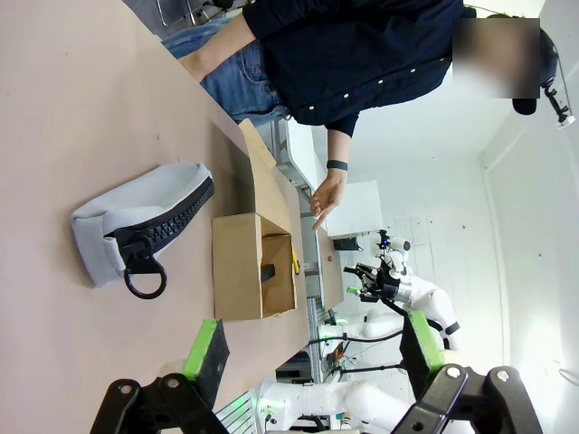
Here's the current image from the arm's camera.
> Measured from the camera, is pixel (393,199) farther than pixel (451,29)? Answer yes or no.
yes
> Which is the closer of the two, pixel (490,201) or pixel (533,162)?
pixel (533,162)
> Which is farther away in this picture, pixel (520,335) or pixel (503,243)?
pixel (503,243)
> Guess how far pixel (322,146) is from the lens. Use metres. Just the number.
3.08
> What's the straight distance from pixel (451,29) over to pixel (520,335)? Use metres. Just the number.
3.16
